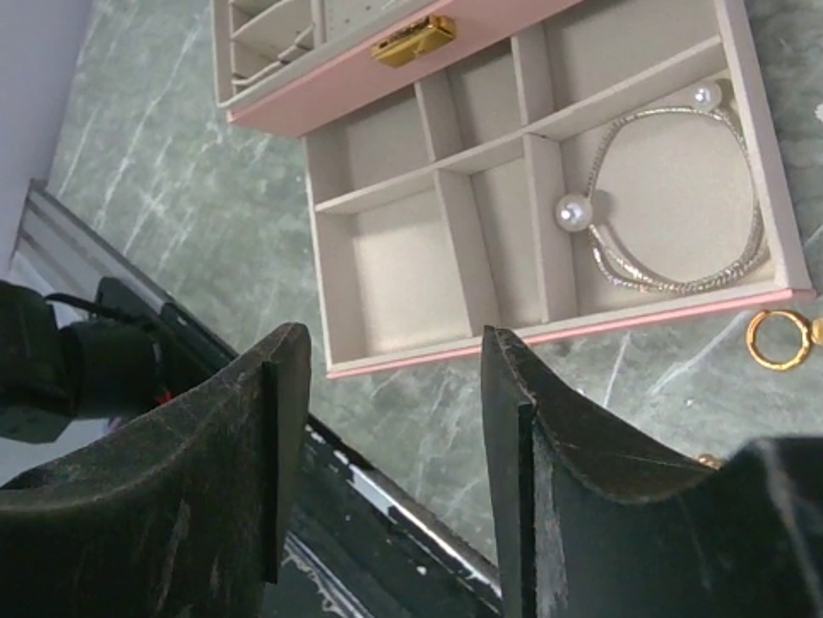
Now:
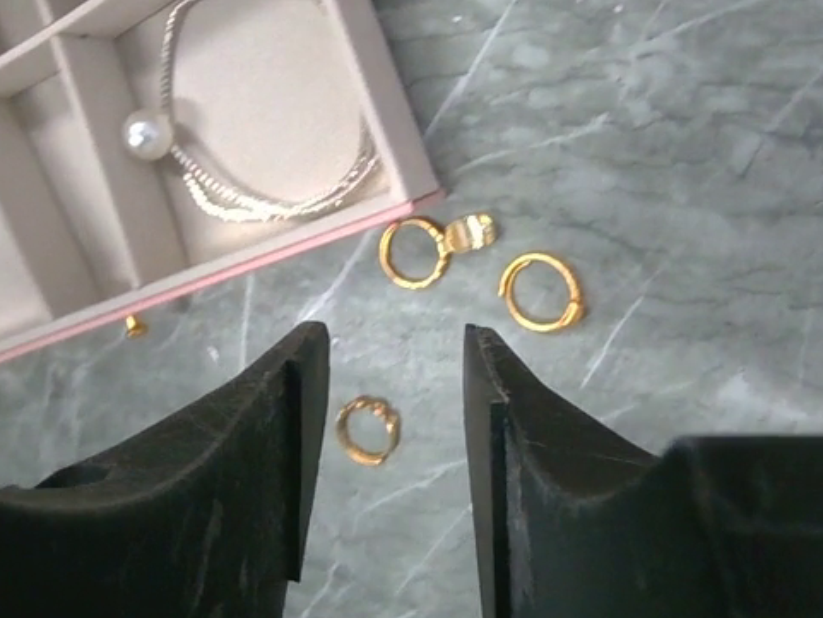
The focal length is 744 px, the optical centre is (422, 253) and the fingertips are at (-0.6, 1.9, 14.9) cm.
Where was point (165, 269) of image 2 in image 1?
[563, 314]
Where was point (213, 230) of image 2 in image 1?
[605, 291]
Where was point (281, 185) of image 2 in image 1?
[669, 266]
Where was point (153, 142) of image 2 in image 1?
[577, 219]
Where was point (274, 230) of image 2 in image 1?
[658, 297]
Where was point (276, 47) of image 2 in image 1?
[689, 160]
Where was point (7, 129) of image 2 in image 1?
[466, 196]
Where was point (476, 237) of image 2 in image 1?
out of view
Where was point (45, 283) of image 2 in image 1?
[471, 310]
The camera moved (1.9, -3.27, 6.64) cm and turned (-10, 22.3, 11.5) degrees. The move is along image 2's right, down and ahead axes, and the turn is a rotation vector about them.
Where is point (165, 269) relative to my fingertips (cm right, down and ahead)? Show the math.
Match in image 1: (563, 314)
Lens distortion: small
Without the rotation = (563, 314) rotated by (10, -22.3, -11.5) degrees = (267, 183)
Parallax in x = 267 - 165 = 102 px
Pixels from centre = 267 - 422 = -155 px
Depth = (focal length × move right - pixels from centre × move ahead) / parallax = (744 × 1.9 - (-155) × 6.64) / 102 = (1413.6 - (-1029.2)) / 102 = 2442.8 / 102 = 23.9 cm
Right of the camera = (x - centre x) × depth / focal length = (165 - 422) × 23.9 / 744 = -8.3 cm
Down from the camera = (y - centre y) × depth / focal length = (269 - 253) × 23.9 / 744 = 0.5 cm
Offset = (right, down, depth) - fingertips = (-8.3, 0.5, 23.9) - (-0.6, 1.9, 14.9) = (-7.7, -1.4, 9.0) cm
Between the fingers? no
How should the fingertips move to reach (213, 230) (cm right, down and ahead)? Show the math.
Match in image 1: (605, 291)
Lens distortion: small
Without the rotation = (605, 291) rotated by (10, -22.3, -11.5) degrees = (303, 153)
Parallax in x = 303 - 213 = 90 px
Pixels from centre = 303 - 422 = -119 px
Depth = (focal length × move right - pixels from centre × move ahead) / parallax = (744 × 1.9 - (-119) × 6.64) / 90 = (1413.6 - (-790.16)) / 90 = 2203.76 / 90 = 24.5 cm
Right of the camera = (x - centre x) × depth / focal length = (213 - 422) × 24.5 / 744 = -6.9 cm
Down from the camera = (y - centre y) × depth / focal length = (230 - 253) × 24.5 / 744 = -0.8 cm
Offset = (right, down, depth) - fingertips = (-6.9, -0.8, 24.5) - (-0.6, 1.9, 14.9) = (-6.3, -2.7, 9.6) cm
Between the fingers? no
